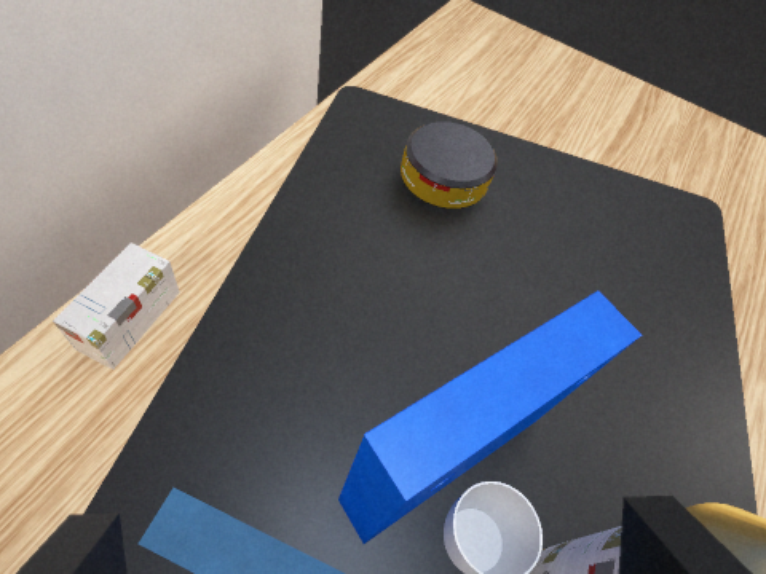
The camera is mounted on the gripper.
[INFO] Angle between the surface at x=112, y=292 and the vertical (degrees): 90°
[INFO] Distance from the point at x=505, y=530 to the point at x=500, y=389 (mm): 134 millimetres
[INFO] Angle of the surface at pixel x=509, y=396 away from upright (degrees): 90°
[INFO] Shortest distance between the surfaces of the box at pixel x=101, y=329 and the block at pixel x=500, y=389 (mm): 174 millimetres
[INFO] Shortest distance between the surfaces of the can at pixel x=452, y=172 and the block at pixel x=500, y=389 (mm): 171 millimetres
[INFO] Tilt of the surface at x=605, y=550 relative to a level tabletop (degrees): 90°
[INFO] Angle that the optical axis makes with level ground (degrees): 56°
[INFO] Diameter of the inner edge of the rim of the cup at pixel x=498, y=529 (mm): 47 millimetres
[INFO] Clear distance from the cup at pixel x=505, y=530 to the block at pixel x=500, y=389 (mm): 10 millimetres
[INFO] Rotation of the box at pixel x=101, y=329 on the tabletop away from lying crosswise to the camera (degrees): 66°
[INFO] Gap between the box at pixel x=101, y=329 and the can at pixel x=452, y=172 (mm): 219 millimetres
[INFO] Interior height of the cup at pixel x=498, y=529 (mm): 43 millimetres
